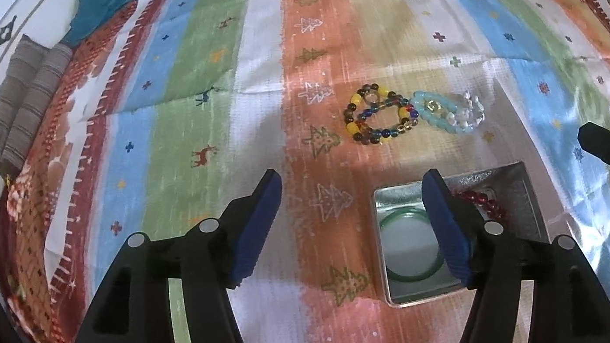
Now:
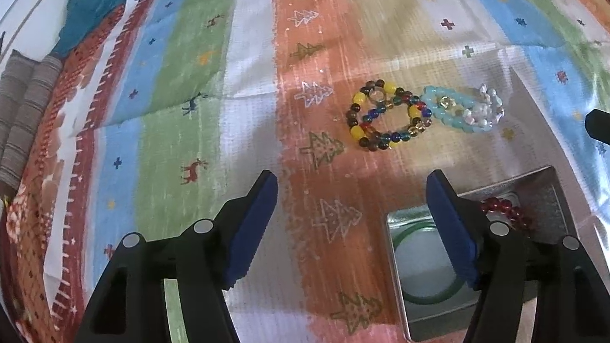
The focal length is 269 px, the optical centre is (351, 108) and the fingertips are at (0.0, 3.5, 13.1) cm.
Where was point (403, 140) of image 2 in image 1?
[392, 136]
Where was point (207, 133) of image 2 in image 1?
[218, 123]
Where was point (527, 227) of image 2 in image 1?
[501, 218]
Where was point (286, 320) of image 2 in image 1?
[281, 290]
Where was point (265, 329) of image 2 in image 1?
[262, 297]
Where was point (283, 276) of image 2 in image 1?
[281, 250]
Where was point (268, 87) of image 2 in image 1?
[275, 85]
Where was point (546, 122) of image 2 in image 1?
[525, 127]
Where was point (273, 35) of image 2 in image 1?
[281, 39]
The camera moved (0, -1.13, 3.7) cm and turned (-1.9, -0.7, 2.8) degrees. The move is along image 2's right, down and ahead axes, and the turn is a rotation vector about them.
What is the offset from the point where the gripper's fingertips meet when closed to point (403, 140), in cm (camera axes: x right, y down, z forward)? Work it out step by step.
Match in image 1: (392, 136)
Lens distortion: small
With the camera's turn undone = (392, 136) rotated by (1.9, 0.7, -2.8) degrees = (396, 125)
Disparity in y = 125 - 140 = -15 px
Pixels from centre = 125 - 108 = 17 px
Depth = (focal length * move down - pixels from centre * move ahead) / disparity = (269 * (-1.13) - 17 * 3.7) / (-15) = (-303.97 - 62.9) / (-15) = -366.87 / (-15) = 24.5 cm
Right of the camera = (x - centre x) * depth / focal length = (403 - 351) * 24.5 / 269 = 4.7 cm
Down from the camera = (y - centre y) * depth / focal length = (140 - 108) * 24.5 / 269 = 2.9 cm
Offset = (right, down, depth) - fingertips = (4.7, 2.9, 24.5) - (0.0, 3.5, 13.1) = (4.7, -0.6, 11.4) cm
Would closing now pinch that exact spot? no
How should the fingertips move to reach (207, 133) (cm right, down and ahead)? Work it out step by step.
Match in image 1: (218, 123)
Lens distortion: too large to triangulate
Depth by eye: about 25.6 cm
Right of the camera: about -15.3 cm
Down from the camera: about 2.7 cm
Offset = (right, down, depth) - fingertips = (-15.3, 2.7, 25.6) - (0.0, 3.5, 13.1) = (-15.3, -0.8, 12.5) cm
Would closing now pinch that exact spot? no
